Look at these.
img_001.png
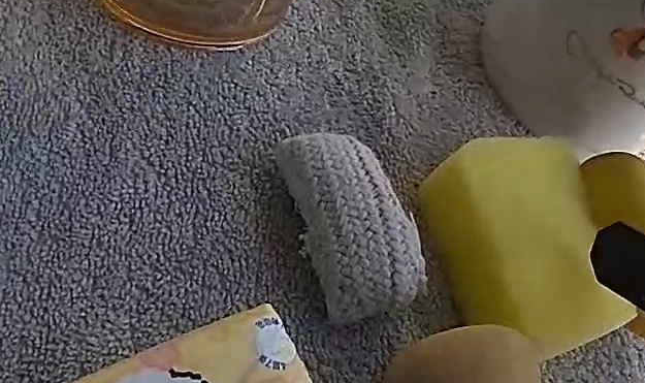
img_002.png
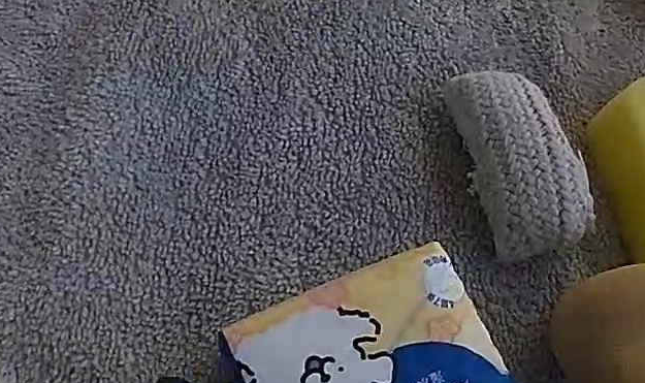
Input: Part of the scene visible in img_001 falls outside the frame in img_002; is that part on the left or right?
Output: right
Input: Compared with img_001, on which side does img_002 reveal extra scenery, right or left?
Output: left
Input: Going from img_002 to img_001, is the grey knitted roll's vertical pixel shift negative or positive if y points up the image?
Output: negative
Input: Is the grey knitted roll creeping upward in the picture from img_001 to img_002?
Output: yes
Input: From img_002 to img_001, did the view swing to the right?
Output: yes
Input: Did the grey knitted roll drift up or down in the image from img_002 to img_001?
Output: down
